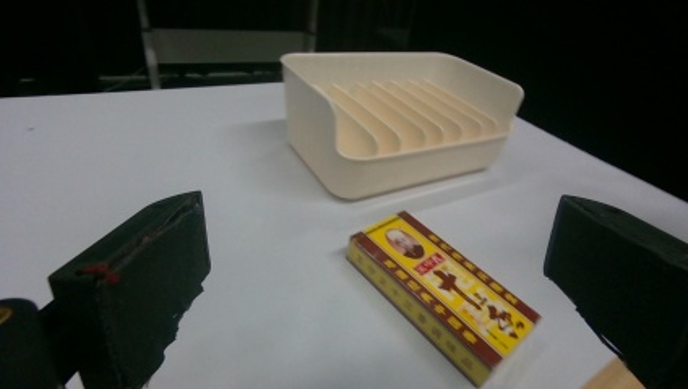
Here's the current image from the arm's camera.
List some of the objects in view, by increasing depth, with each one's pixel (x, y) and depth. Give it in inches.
yellow medicine box: [464, 312]; 8.3 in
cream plastic dish rack: [365, 123]; 13.3 in

